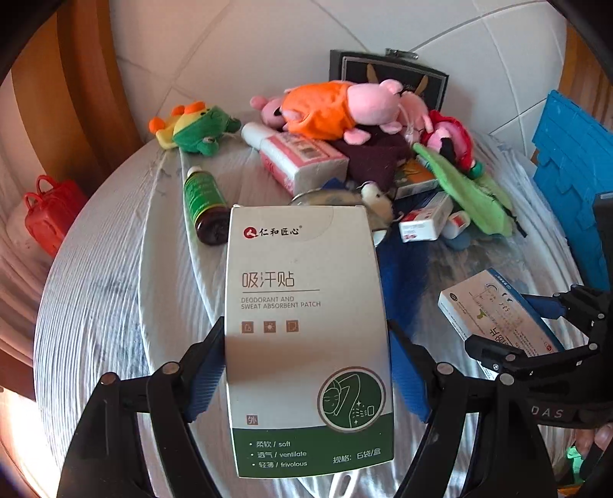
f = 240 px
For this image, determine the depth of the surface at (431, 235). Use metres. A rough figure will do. About 0.22 metres
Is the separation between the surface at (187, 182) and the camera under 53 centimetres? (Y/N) Y
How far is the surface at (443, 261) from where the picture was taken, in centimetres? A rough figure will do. About 27 centimetres
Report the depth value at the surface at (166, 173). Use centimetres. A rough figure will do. About 40 centimetres
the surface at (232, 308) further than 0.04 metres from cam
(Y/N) Y
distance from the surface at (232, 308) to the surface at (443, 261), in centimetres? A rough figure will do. About 28 centimetres
